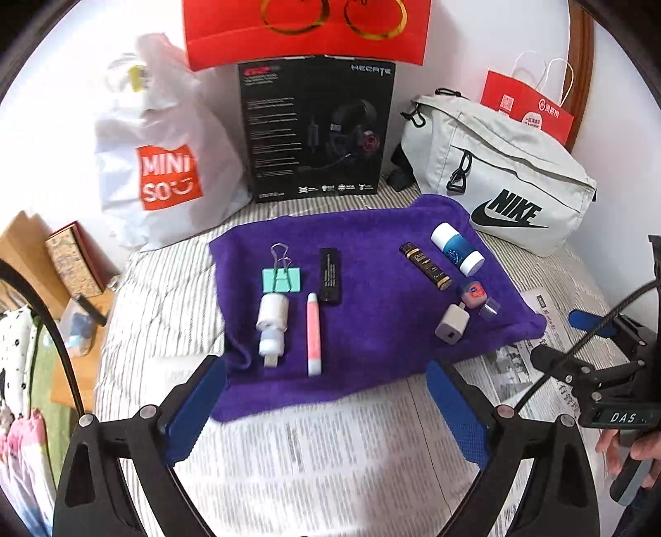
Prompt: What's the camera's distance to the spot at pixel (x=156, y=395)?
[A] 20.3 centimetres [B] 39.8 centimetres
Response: A

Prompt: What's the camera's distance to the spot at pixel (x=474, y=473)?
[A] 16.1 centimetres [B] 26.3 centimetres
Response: A

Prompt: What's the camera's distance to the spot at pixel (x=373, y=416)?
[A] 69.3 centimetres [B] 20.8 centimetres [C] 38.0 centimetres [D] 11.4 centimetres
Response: B

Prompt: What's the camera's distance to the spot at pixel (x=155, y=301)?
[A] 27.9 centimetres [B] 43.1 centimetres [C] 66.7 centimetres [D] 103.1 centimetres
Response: A

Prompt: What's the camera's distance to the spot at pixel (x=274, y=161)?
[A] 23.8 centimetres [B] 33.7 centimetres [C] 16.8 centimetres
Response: B

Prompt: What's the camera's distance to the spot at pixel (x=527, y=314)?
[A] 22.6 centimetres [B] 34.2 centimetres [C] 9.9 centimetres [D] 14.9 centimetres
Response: A

